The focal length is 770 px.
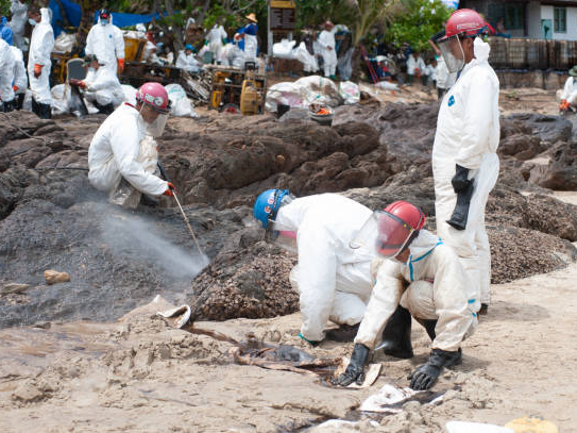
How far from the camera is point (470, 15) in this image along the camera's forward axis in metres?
5.22

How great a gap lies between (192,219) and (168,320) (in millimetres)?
2162

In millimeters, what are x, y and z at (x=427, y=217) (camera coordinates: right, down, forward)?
(1350, 10, 7467)

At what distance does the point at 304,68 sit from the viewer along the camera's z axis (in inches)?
987

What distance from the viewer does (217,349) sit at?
4511 millimetres

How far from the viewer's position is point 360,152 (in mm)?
11804

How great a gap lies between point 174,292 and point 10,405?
265 cm

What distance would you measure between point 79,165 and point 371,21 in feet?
69.3

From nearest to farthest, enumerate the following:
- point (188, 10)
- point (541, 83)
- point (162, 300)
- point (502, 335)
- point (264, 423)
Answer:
point (264, 423), point (502, 335), point (162, 300), point (188, 10), point (541, 83)

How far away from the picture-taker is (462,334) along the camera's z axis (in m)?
4.09

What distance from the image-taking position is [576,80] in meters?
20.5

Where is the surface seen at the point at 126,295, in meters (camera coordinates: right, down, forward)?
(-1.25, 0.61, 5.97)

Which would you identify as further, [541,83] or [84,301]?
[541,83]

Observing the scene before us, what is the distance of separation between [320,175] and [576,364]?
21.8 feet

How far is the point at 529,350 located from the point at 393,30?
26.4m

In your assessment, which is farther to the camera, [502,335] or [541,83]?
[541,83]

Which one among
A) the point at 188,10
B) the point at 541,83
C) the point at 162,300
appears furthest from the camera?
the point at 541,83

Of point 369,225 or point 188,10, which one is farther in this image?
point 188,10

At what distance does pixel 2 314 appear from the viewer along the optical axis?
539 centimetres

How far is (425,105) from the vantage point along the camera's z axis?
57.7 feet

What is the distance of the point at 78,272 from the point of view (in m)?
6.22

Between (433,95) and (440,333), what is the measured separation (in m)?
25.8

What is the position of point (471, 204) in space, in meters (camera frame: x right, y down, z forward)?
(1.21, -0.08, 5.07)
